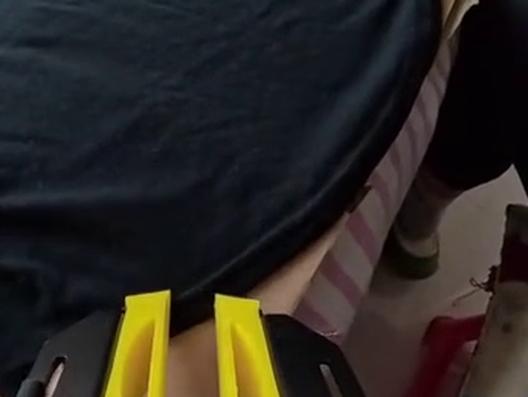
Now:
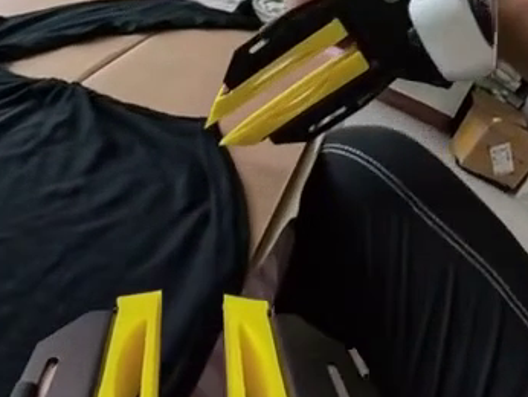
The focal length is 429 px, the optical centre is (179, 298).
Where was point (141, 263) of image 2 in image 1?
[345, 17]
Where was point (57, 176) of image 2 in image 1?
out of view
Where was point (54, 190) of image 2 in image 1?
out of view
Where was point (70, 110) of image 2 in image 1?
out of view
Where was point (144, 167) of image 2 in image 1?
out of view
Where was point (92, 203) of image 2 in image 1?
out of view
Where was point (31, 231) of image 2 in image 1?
out of view
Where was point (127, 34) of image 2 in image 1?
out of view
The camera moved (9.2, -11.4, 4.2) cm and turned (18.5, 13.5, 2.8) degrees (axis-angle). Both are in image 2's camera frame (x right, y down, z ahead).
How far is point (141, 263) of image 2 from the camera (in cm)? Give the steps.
In image 1: (345, 17)
Lens distortion: too large to triangulate
Depth by eye ≈ 40.2 cm
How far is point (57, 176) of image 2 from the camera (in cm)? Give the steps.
In image 1: out of view, so can't triangulate
Depth by eye ≈ 45.3 cm
